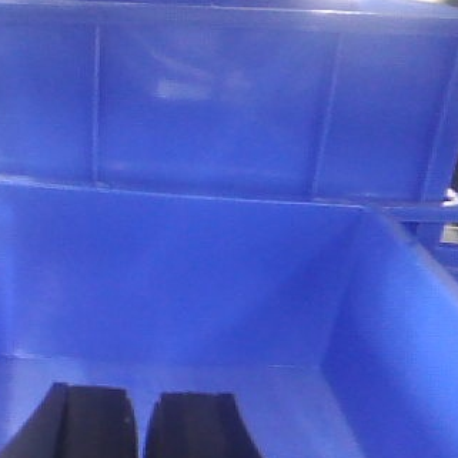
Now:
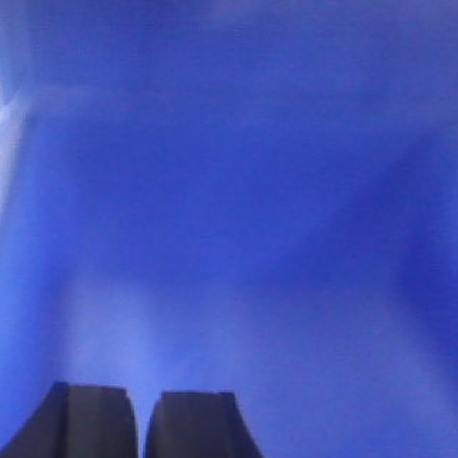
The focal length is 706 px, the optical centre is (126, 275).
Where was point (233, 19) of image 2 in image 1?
[177, 109]
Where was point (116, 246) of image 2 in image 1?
[61, 320]
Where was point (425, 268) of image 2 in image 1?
[357, 348]
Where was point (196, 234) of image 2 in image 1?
[140, 310]
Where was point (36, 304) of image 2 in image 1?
out of view
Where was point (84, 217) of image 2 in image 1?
[30, 292]
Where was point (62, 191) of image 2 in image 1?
[8, 266]
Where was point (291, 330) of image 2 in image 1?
hidden
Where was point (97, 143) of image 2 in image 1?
[45, 221]
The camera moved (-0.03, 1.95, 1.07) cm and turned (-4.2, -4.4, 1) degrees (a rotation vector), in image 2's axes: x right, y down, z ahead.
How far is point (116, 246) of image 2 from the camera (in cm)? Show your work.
In image 1: (61, 320)
Lens distortion: small
Without the rotation = (61, 320) rotated by (4.2, 4.4, -1) degrees = (116, 269)
Parallax in y = 269 - 246 = 23 px
Pixels from centre = 269 - 275 = -6 px
Depth = (focal length * move down - pixels from centre * move ahead) / parallax = (706 * 1.95 - (-6) * 1.07) / 23 = (1376.7 - (-6.42)) / 23 = 1383.12 / 23 = 60.1 cm
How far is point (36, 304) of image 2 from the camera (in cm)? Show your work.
In image 1: out of view, so can't triangulate
Estimated depth: about 55.6 cm
